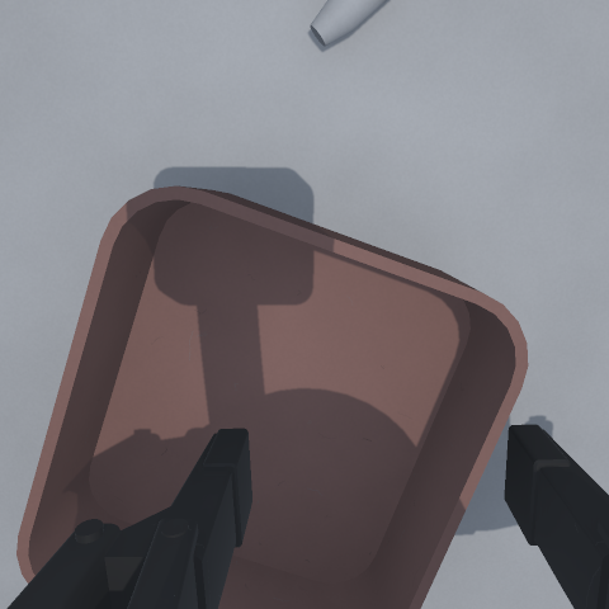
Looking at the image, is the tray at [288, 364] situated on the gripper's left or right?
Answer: Left for the tray at [288, 364].
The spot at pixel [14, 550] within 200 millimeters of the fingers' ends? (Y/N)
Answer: Y
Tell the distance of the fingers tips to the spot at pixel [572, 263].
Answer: It's 7.4 centimeters.
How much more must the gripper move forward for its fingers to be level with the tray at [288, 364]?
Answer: Still 1.3 centimeters.
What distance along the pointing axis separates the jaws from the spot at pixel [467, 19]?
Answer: 2.1 centimeters ahead.
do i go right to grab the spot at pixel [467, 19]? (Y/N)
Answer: Y
